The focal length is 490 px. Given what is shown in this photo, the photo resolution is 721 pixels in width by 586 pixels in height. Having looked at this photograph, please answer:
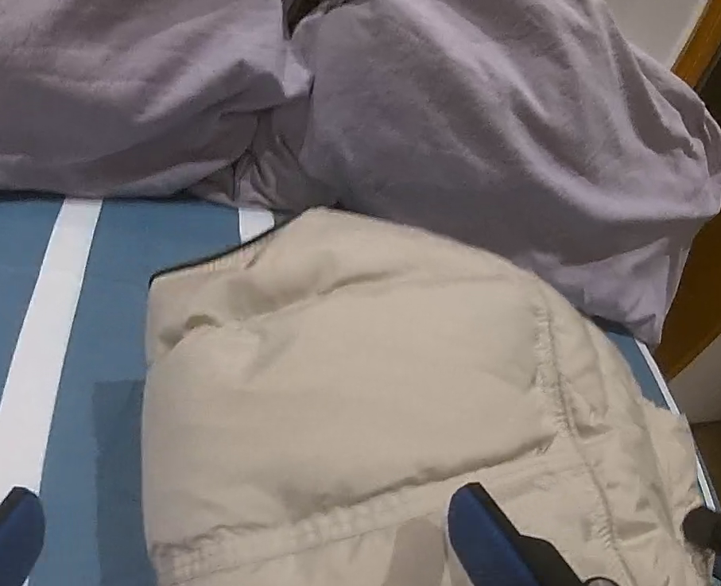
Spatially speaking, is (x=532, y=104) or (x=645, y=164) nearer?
(x=532, y=104)

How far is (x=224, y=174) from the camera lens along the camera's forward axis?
36.3 centimetres

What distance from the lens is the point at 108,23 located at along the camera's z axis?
241 millimetres

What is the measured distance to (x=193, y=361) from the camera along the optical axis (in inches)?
6.03

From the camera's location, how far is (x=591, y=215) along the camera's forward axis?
0.42 m

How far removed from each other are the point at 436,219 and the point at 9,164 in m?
0.32

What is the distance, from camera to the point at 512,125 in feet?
1.14

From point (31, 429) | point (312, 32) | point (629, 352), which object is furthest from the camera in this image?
point (629, 352)

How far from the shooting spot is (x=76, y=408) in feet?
0.66

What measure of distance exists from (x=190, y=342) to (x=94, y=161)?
8.25 inches

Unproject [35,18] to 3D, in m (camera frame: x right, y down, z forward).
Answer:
(-0.175, -0.172, 0.208)

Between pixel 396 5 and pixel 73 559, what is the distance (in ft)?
1.21

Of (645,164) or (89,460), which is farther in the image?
(645,164)

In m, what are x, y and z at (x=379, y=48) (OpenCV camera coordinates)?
(0.021, -0.168, 0.309)

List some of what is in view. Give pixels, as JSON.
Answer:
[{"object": "folded beige puffer jacket", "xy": [369, 411]}]

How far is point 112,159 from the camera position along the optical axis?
0.971ft

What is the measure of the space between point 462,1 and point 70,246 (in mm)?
328

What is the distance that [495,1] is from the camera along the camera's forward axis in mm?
315
